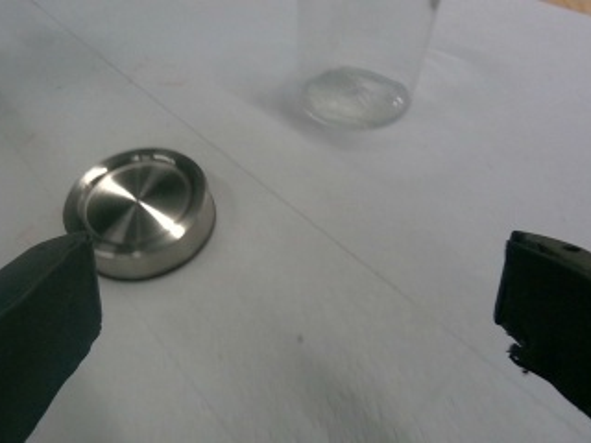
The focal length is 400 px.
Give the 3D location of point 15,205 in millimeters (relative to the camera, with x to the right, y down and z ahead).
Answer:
(-158, -9, 213)

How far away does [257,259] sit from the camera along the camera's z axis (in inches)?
7.72

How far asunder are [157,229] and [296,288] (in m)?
0.070

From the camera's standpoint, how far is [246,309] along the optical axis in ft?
0.591

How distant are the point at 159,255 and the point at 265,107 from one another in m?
0.134

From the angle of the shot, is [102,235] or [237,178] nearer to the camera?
[102,235]

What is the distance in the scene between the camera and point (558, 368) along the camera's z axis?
0.080 metres

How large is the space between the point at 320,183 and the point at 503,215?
0.095 metres

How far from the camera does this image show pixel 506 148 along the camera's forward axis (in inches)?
9.63

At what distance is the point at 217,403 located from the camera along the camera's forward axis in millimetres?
156

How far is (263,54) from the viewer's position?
12.14 inches

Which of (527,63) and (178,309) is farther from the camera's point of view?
(527,63)

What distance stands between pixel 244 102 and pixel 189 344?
17.0cm

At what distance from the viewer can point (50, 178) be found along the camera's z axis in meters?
0.226

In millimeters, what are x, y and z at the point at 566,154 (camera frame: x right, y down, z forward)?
(154, -39, 243)

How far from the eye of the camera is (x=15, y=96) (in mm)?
275

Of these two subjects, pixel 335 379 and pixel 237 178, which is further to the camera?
pixel 237 178

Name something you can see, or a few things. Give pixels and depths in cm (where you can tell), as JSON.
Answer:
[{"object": "lid", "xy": [143, 211], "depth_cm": 18.9}, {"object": "jar", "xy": [362, 56]}]
